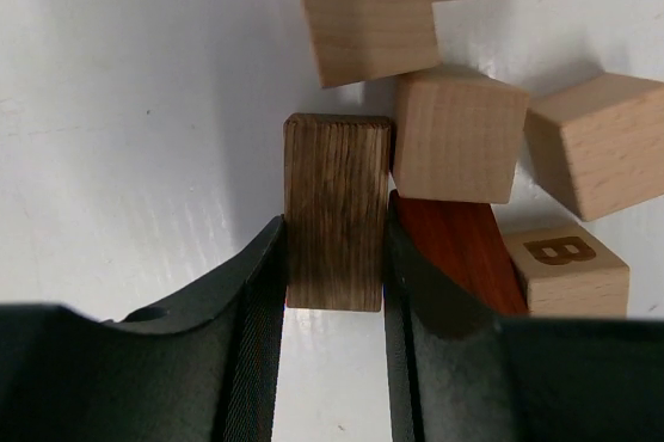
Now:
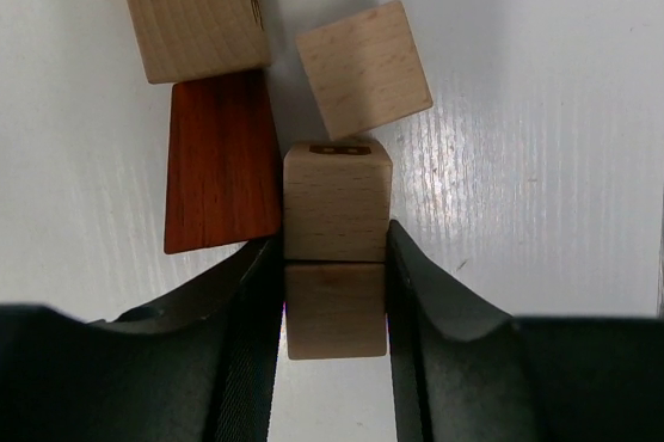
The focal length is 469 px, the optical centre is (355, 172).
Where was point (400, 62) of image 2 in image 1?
[662, 145]
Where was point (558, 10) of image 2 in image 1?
out of view
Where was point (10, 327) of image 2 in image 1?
on the gripper
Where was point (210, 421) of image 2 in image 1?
on the gripper
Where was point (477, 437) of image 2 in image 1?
on the gripper
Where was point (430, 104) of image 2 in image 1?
out of view
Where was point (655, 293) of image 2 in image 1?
out of view
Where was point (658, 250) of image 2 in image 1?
out of view
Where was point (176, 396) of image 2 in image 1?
on the gripper
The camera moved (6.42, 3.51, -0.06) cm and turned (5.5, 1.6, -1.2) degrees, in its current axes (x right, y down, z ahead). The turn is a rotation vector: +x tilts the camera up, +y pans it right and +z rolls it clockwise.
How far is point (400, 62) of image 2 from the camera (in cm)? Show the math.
Same point in image 1: (662, 145)
Lens distortion: small
Corrected for the turn = (662, 145) rotated by (-5.5, -1.6, 1.2) degrees = (644, 196)
Parallax in x = 644 - 400 = 244 px
Pixels from centre = 644 - 355 = 289 px
Depth = (focal length * move right - pixels from centre * move ahead) / parallax = (469 * 6.42 - 289 * (-0.06)) / 244 = (3010.98 - (-17.34)) / 244 = 3028.32 / 244 = 12.4 cm
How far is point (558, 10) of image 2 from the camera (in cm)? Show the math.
Same point in image 1: out of view, so can't triangulate
Depth ~ 15.1 cm
